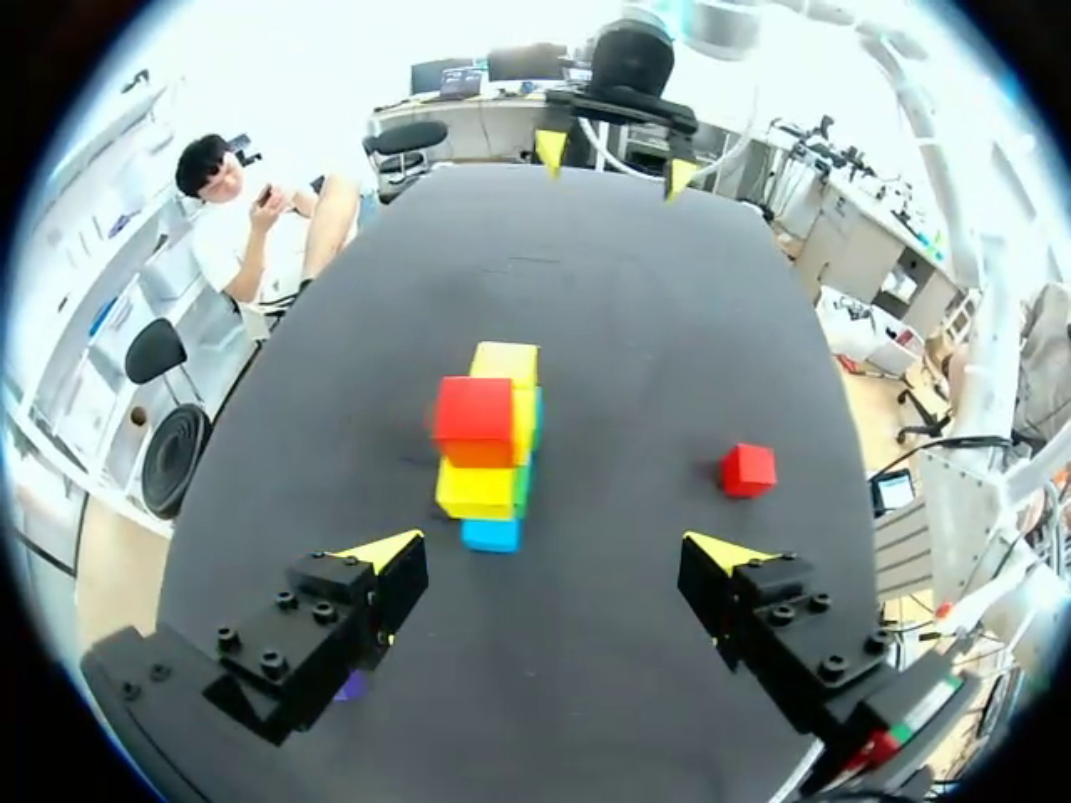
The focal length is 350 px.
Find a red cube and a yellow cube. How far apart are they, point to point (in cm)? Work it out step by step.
Red cube: at (474, 409), depth ≈ 13.9 cm
Yellow cube: at (466, 492), depth ≈ 14.9 cm
Difference in the image plane ≈ 3.7 cm
Depth difference = 14.9 - 13.9 = 1.0 cm
Total distance = √(difference in the image plane² + depth difference²) = √(3.7² + 1.0²) = 3.8 cm
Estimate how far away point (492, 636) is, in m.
0.19
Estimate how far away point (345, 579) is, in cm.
6.1
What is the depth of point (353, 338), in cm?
31.9
